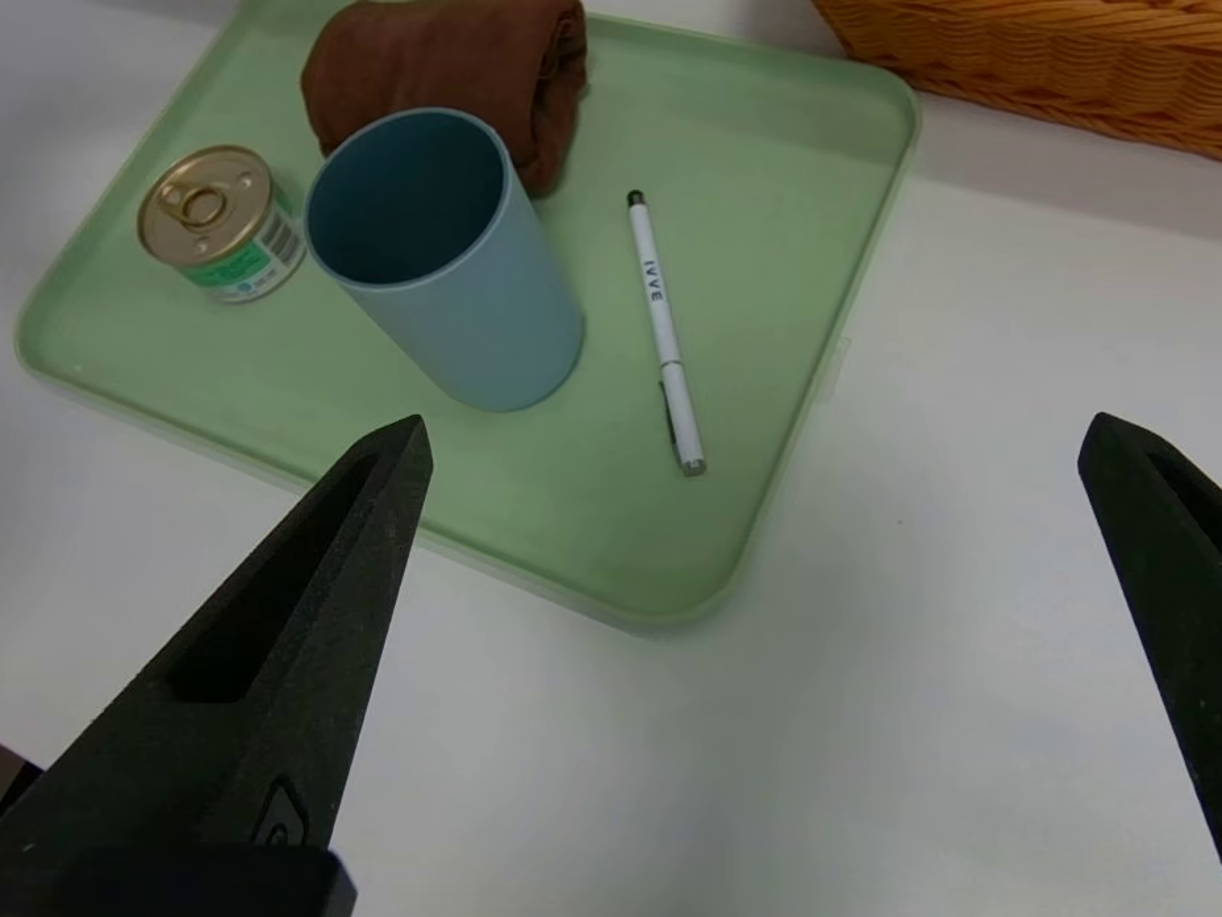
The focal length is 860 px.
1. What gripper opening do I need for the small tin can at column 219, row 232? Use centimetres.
6.2 cm
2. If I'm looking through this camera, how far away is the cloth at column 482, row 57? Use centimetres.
34.7 cm
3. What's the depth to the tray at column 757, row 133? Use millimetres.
386 mm
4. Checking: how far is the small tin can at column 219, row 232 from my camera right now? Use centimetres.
37.7 cm
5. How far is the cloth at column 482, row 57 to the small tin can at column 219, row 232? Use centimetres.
14.2 cm
